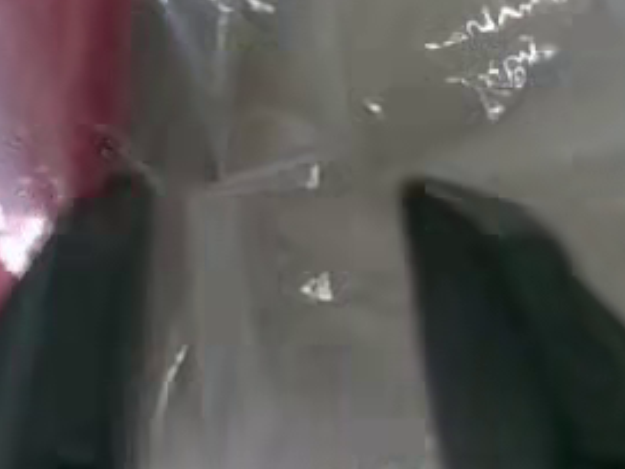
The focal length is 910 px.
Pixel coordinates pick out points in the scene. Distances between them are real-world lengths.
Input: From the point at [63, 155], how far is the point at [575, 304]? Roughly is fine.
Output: My estimate is 6 centimeters.
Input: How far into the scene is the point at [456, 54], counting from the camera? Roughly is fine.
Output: The depth is 11 centimeters.
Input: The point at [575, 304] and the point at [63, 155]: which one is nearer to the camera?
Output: Looks like the point at [575, 304].
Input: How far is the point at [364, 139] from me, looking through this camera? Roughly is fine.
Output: Somewhere near 11 centimeters.
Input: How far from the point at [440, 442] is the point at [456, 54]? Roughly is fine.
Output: It comes to 4 centimeters.
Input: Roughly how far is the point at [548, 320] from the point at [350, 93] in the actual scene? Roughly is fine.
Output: About 4 centimeters apart.
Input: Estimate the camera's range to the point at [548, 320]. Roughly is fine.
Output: The depth is 8 centimeters.
